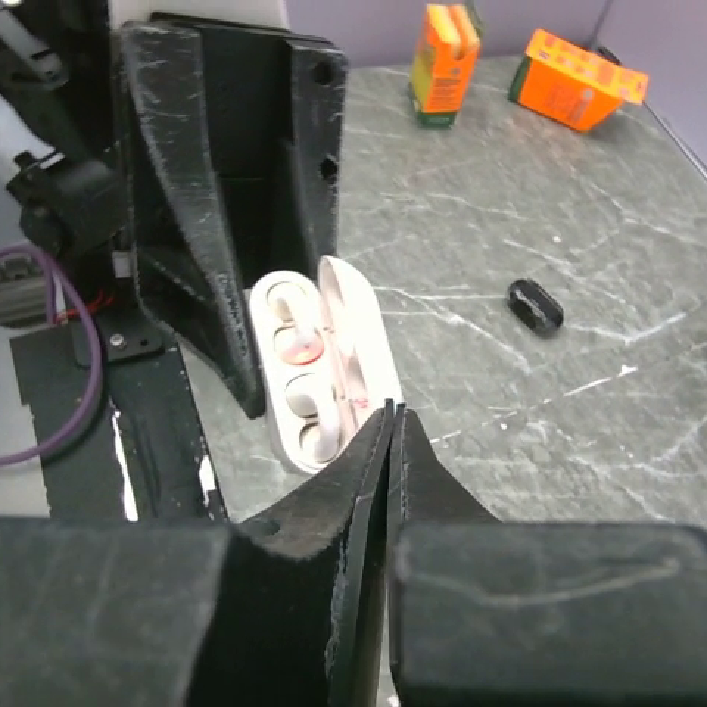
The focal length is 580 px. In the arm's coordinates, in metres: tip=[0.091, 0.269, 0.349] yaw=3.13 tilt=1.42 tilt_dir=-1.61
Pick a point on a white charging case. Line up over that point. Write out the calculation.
White charging case: pixel (326, 396)
Going straight down, the gripper lands at: (324, 601)
Offset right in the picture ≈ -0.017 m
Offset up in the picture ≈ 0.018 m
Picture right, in the arm's axes = (cos(yaw), sin(yaw)) = (cos(3.13), sin(3.13)) = (-1.000, 0.012)
Picture up, in the arm's axes = (-sin(yaw), cos(yaw)) = (-0.012, -1.000)
Move = offset right × picture right + offset up × picture up = -0.017 × (-1.000, 0.012) + 0.018 × (-0.012, -1.000) = (0.017, -0.018) m
New position = tip + move = (0.091, 0.269) + (0.017, -0.018) = (0.108, 0.251) m
Distance to move = √(0.017² + (-0.018)²) = 0.025 m
Lined up before moving (within 0.02 m)? 0.025 ≥ 0.02, so no
